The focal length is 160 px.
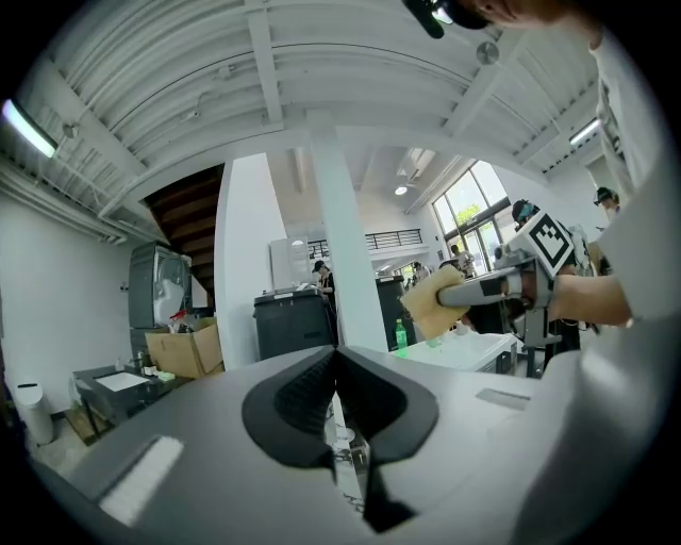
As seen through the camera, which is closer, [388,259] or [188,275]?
[188,275]

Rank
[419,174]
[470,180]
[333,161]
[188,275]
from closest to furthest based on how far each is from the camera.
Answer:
[333,161], [188,275], [470,180], [419,174]

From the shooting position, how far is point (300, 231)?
19.799 feet

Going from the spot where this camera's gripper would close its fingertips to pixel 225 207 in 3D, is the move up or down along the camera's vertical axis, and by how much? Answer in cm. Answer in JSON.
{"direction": "up", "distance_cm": 57.6}

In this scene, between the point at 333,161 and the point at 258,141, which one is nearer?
the point at 333,161

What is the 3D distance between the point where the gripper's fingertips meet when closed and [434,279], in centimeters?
15.2

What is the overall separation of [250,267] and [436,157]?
686.3 cm

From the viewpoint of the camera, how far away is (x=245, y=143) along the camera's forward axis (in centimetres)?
111.5

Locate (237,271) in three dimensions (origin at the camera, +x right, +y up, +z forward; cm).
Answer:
(-83.3, -2.5, 123.0)

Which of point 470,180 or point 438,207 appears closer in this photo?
point 470,180

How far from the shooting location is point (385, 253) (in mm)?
6777

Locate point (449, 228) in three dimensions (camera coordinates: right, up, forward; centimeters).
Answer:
(501.4, 181.2, 613.6)

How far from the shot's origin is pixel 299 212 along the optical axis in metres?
5.82

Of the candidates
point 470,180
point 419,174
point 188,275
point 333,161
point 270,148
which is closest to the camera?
point 333,161

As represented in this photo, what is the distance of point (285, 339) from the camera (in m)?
1.05

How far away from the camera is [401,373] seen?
62 mm

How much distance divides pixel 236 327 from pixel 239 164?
5.423ft

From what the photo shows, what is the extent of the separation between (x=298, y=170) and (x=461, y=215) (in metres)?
6.47

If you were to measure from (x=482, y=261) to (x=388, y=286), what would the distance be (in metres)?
6.19

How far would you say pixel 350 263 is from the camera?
0.87 meters

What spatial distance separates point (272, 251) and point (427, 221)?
725.3cm

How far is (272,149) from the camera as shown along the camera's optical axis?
1269 millimetres

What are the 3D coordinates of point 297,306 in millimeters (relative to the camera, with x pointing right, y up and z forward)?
(-281, -266, 1118)

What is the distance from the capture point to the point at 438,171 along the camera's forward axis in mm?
4801

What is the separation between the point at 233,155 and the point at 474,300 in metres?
1.94

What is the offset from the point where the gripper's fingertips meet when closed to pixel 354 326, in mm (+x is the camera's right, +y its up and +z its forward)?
(87, -245, 692)

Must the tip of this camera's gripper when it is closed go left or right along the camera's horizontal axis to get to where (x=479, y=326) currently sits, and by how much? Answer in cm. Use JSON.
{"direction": "right", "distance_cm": 18.7}
